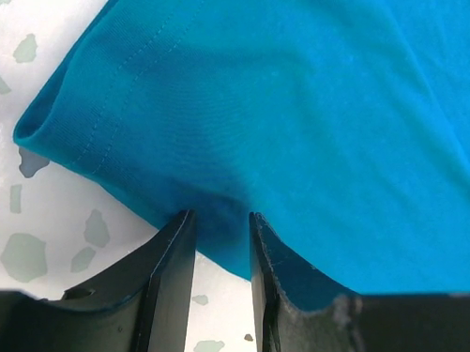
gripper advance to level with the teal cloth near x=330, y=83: 5 cm
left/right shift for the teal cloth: 5 cm right
